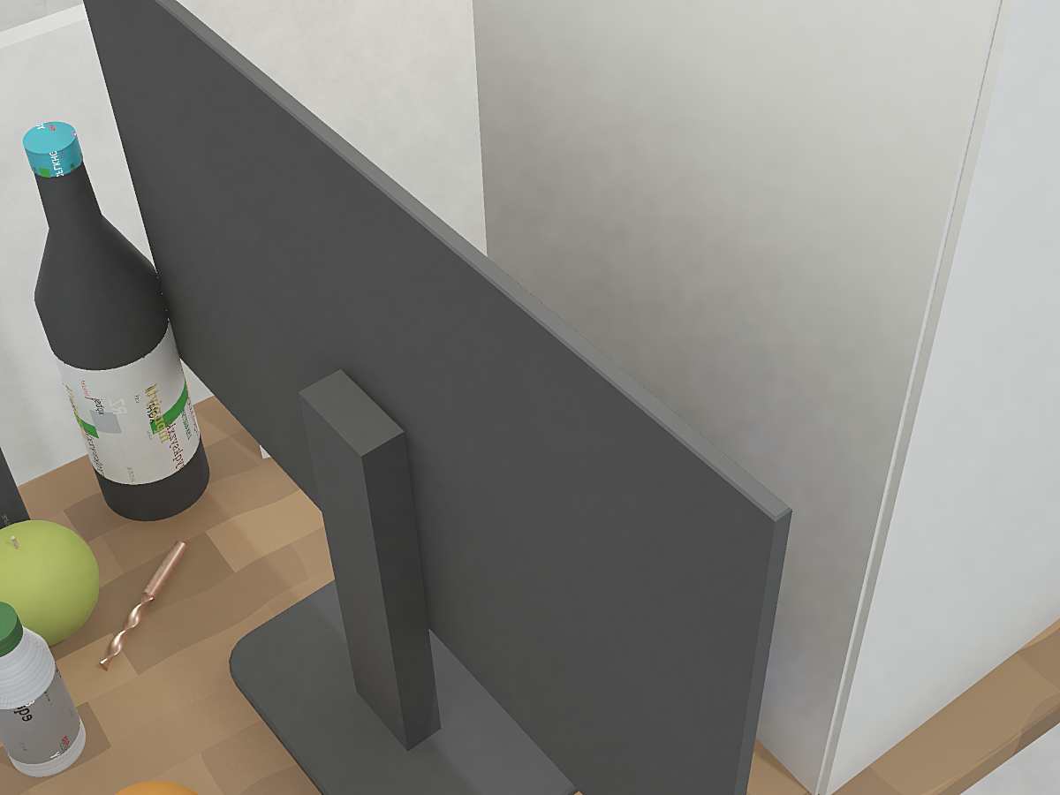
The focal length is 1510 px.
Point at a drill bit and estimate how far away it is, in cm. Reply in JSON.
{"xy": [146, 599], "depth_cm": 99.8}
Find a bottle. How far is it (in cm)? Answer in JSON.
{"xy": [112, 343], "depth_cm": 93.1}
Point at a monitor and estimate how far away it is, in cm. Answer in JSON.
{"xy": [441, 467], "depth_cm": 71.5}
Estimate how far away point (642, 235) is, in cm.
76.2
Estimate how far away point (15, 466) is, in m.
1.308
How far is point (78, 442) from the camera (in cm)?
133.3
